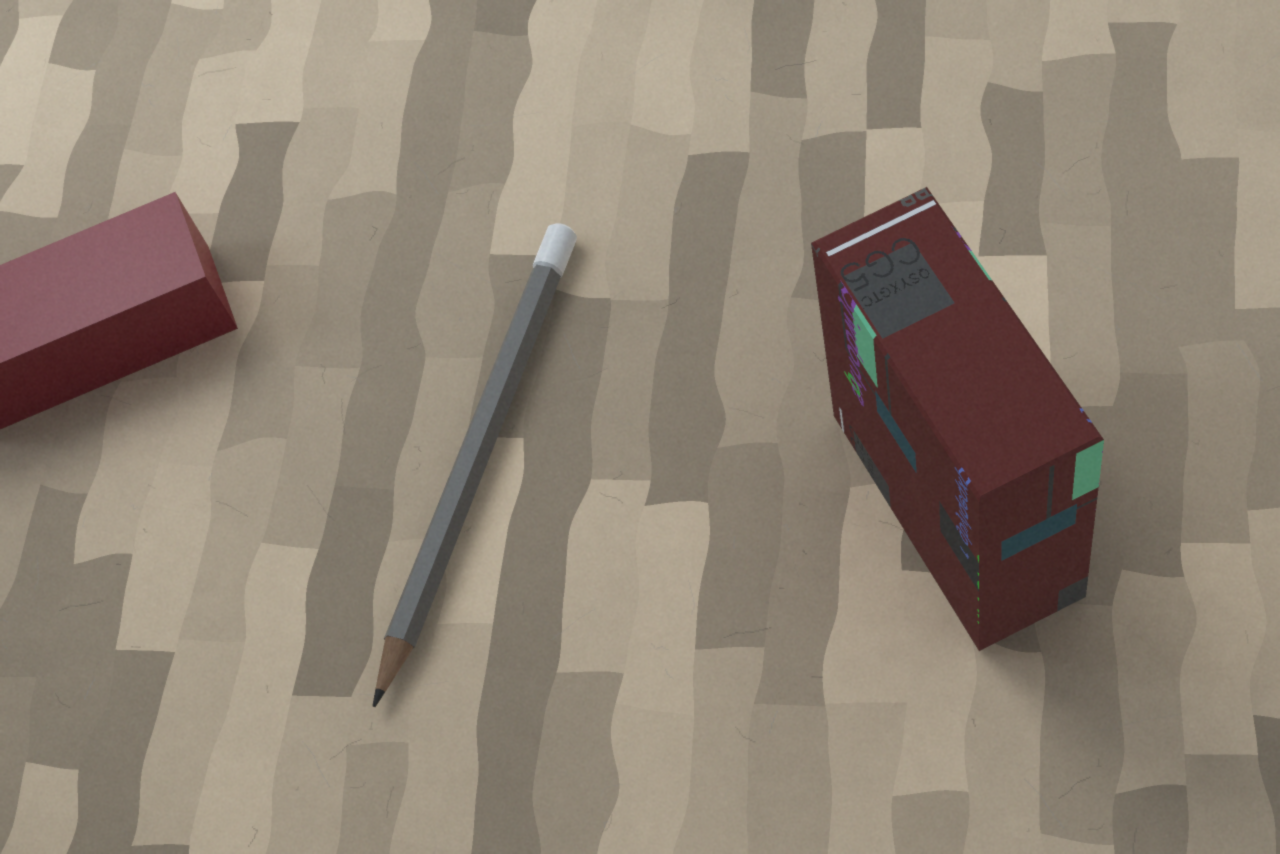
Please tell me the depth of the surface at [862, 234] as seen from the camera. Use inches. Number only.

16.9

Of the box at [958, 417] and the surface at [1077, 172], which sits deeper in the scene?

surface at [1077, 172]

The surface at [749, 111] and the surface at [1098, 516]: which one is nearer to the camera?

surface at [1098, 516]

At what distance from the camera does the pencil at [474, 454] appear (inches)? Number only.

19.7

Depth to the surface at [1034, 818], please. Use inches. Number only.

17.5

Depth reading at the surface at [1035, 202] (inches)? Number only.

20.5

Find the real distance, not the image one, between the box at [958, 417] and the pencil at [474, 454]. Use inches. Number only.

5.7

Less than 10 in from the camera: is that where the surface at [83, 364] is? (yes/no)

No

